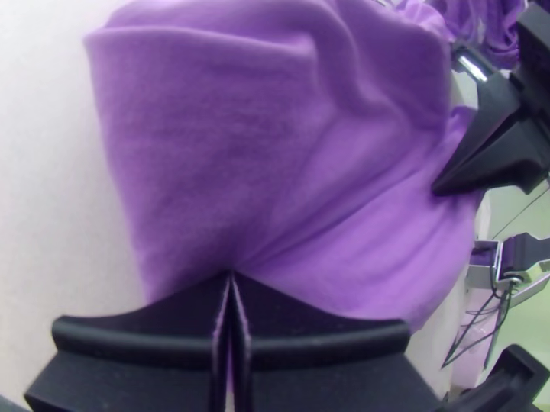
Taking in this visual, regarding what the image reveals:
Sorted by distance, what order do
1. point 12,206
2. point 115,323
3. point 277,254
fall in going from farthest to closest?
1. point 277,254
2. point 12,206
3. point 115,323

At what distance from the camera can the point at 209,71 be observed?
89 millimetres

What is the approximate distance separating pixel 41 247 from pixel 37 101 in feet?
0.186

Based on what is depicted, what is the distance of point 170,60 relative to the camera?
0.270 ft

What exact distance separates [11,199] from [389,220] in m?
0.177

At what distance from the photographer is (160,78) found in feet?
0.268

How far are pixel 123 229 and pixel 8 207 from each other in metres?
0.048

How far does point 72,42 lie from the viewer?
2.71 inches

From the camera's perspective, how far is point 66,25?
0.066 m

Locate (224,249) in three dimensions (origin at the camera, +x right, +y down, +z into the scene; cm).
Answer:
(-1.9, 1.7, 9.9)

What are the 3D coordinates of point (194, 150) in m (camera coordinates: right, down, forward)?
(-0.028, -0.020, 0.089)

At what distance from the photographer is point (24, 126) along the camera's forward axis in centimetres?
6.1

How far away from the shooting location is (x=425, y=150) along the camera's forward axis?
0.156m

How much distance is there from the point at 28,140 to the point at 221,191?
7.9cm

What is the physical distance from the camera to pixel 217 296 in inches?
2.80

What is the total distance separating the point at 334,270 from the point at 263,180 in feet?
0.176

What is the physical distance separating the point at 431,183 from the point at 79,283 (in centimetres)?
20.0

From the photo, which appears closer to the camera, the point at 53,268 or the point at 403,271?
the point at 53,268

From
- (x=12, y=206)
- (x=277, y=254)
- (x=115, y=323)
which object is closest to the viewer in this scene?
(x=115, y=323)

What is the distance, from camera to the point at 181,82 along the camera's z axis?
0.085m

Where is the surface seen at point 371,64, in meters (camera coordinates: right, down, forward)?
(0.060, -0.082, 0.133)

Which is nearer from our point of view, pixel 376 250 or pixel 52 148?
pixel 52 148

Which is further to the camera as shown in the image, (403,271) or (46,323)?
(403,271)
